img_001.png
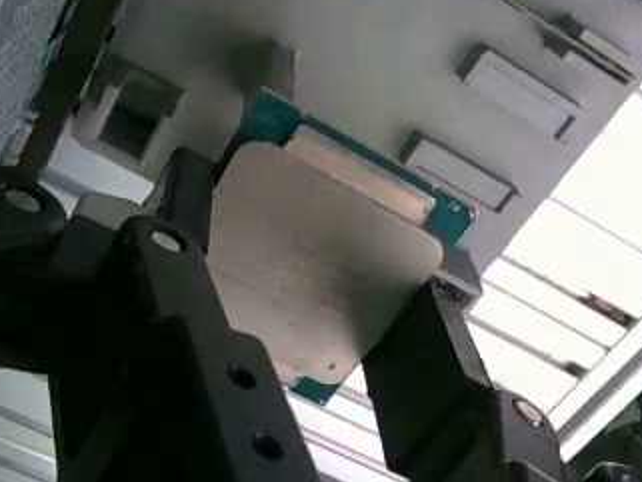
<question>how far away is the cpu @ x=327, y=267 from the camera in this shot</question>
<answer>approximately 5.6 inches</answer>
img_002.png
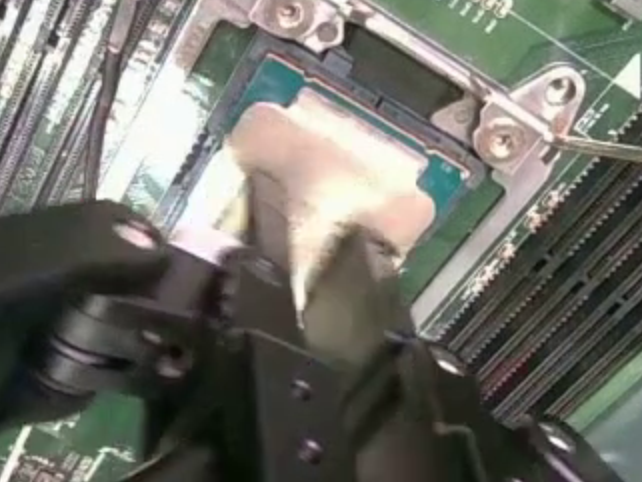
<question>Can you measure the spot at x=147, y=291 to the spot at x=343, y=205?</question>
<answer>approximately 2.3 inches</answer>
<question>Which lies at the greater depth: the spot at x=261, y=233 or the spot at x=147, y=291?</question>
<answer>the spot at x=261, y=233</answer>
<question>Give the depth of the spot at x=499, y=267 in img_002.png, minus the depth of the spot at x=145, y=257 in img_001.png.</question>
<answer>2.9 inches</answer>
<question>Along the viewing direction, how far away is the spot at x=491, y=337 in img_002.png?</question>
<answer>approximately 7.1 inches</answer>
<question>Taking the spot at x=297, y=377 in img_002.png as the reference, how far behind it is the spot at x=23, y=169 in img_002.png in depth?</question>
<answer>approximately 2.6 inches</answer>
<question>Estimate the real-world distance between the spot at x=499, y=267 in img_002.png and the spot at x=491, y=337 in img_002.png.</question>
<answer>approximately 0.7 inches</answer>
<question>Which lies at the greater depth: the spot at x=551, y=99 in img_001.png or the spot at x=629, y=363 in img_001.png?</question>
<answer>the spot at x=629, y=363 in img_001.png</answer>
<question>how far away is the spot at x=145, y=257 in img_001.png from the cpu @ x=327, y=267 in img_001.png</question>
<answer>approximately 1.9 inches</answer>
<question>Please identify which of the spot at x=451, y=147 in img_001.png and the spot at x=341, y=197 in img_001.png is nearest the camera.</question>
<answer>the spot at x=341, y=197 in img_001.png</answer>
